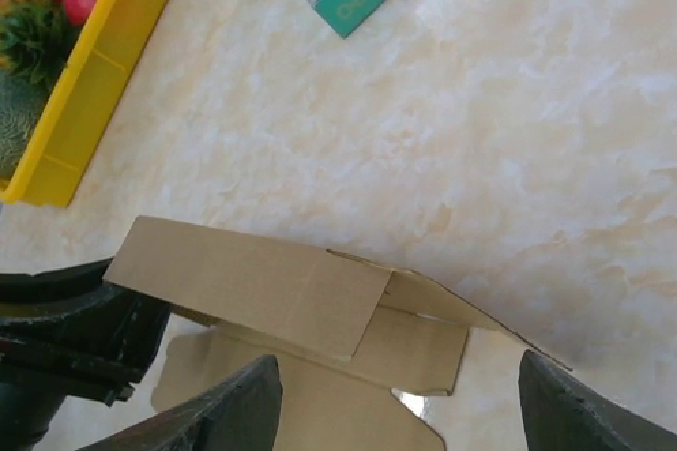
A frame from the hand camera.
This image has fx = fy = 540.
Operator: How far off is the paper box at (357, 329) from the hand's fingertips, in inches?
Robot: around 3.3 in
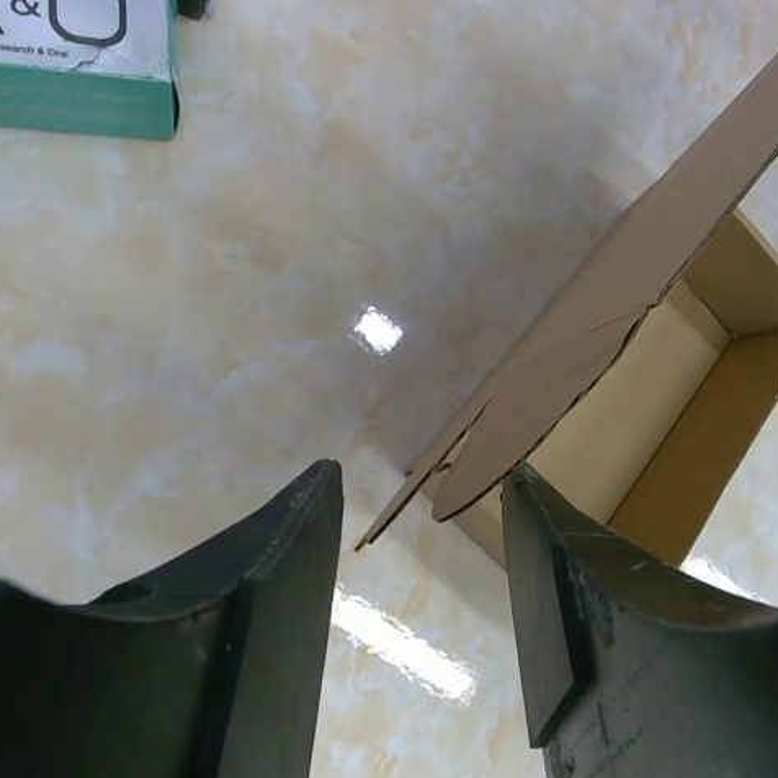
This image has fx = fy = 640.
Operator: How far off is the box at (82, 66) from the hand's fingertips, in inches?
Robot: around 7.2 in
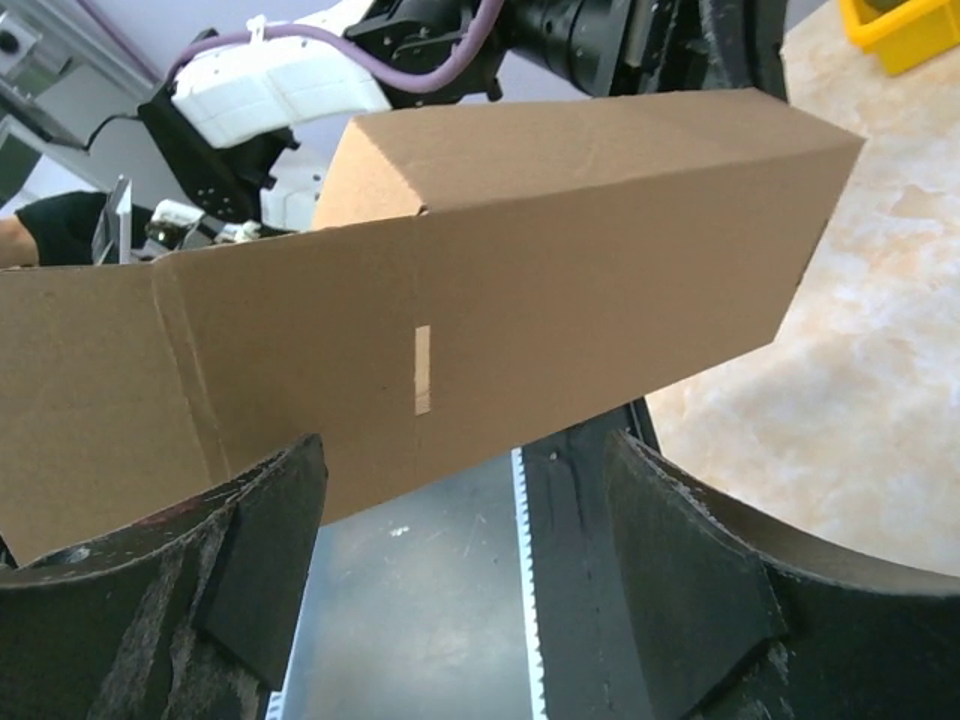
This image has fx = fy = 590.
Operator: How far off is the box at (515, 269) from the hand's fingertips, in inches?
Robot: around 1.8 in
